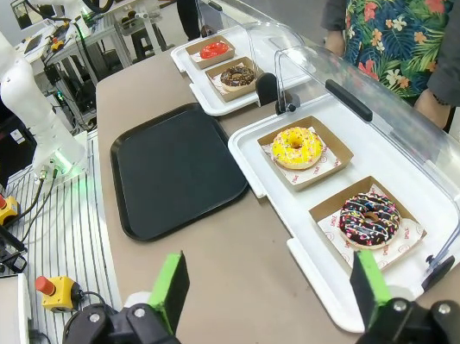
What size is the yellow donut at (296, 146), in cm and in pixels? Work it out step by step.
True span ≈ 9.3 cm
Edge pixels: (272, 148), (322, 148)
Span in pixels = 322 - 272 = 50 px
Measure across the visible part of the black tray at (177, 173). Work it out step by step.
True span ≈ 25.6 cm
Edge pixels: (116, 196), (226, 147)
Span in pixels = sqrt((226 - 116)^2 + (196 - 147)^2) = 120 px
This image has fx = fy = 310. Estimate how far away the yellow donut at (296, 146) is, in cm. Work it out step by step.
Depth = focal length * true span / span in pixels = 310 * 9.3 / 50 = 57.7 cm
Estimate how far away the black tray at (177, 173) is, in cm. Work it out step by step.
Depth = focal length * true span / span in pixels = 310 * 25.6 / 120 = 66.1 cm
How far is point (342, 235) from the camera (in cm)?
45.0
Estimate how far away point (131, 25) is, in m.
2.28
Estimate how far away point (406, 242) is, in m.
0.42
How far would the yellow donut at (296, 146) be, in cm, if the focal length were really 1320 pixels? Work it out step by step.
Depth = focal length * true span / span in pixels = 1320 * 9.3 / 50 = 245.5 cm
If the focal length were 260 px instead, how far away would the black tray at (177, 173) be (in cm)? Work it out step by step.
Depth = focal length * true span / span in pixels = 260 * 25.6 / 120 = 55.5 cm
